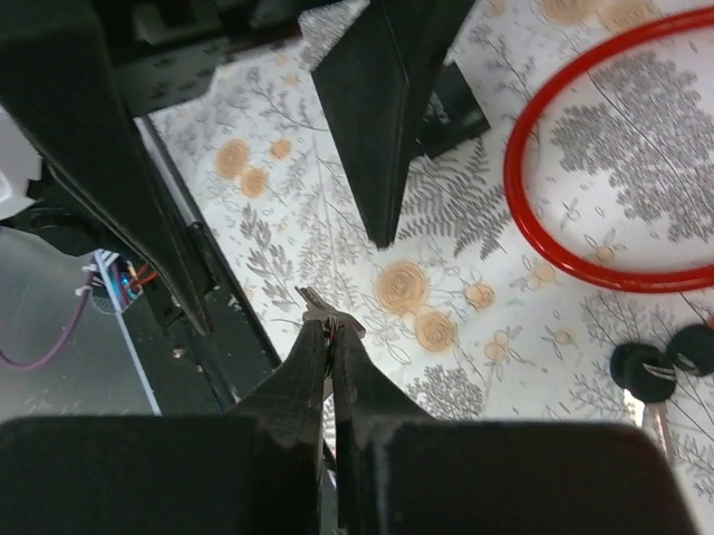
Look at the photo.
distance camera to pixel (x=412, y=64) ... 14.3 centimetres
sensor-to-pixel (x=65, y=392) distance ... 48.1 centimetres
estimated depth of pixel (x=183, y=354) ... 42.4 centimetres
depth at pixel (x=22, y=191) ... 31.9 centimetres
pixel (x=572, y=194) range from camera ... 32.2 centimetres
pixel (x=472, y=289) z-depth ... 33.6 centimetres
